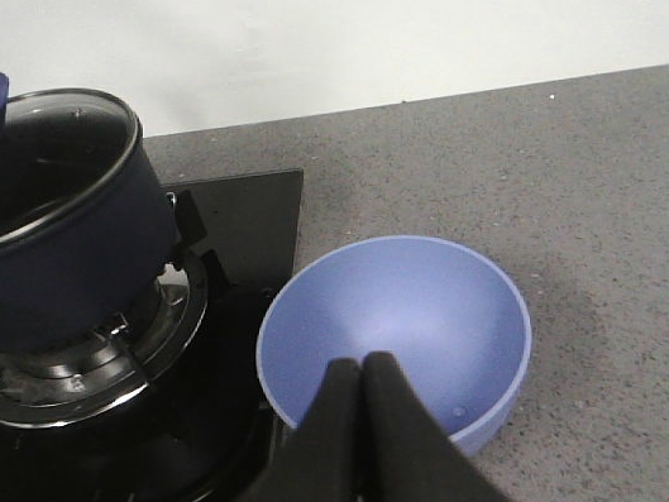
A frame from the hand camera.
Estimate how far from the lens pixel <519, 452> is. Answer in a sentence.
Measured from the camera, pixel <519, 452> is 0.350 metres away.

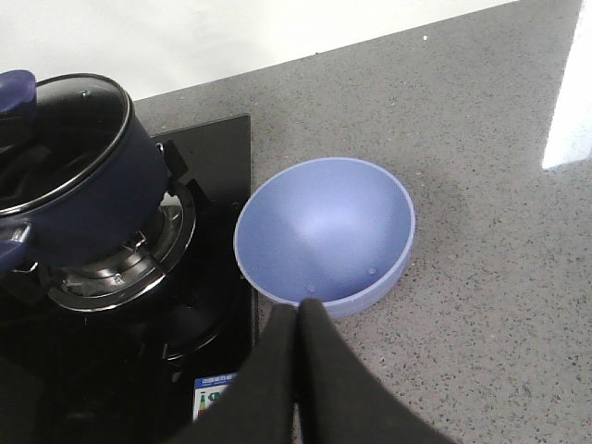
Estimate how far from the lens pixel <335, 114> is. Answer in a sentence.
Measured from the camera, pixel <335, 114> is 0.561 metres away.

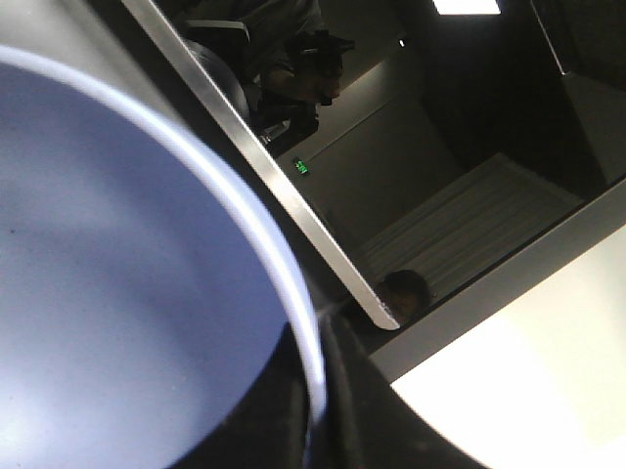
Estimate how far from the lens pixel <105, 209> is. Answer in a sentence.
Measured from the camera, pixel <105, 209> is 0.146 metres away.

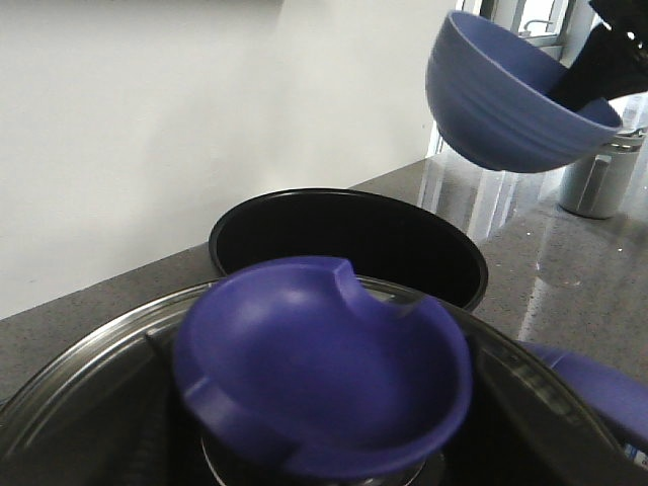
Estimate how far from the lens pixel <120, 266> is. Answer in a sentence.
Measured from the camera, pixel <120, 266> is 0.502 metres away.

